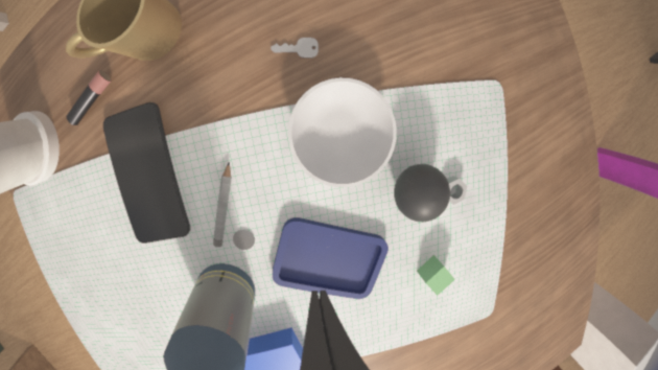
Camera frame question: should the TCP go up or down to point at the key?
Direction: up.
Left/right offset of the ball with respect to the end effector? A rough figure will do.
103 mm right, approximately.
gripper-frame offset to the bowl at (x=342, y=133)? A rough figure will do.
37 mm right, 56 mm up and 177 mm forward, gripper frame.
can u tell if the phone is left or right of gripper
From what I can see, left.
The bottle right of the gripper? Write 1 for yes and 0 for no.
0
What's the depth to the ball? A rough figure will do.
That's 246 mm.
